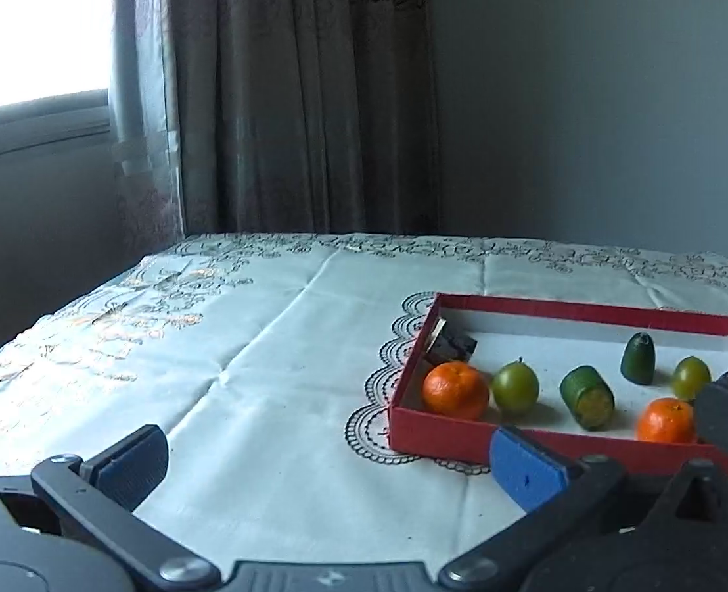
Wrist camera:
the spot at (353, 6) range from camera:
44.4 inches.
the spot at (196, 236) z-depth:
32.2 inches.
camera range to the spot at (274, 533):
9.2 inches.
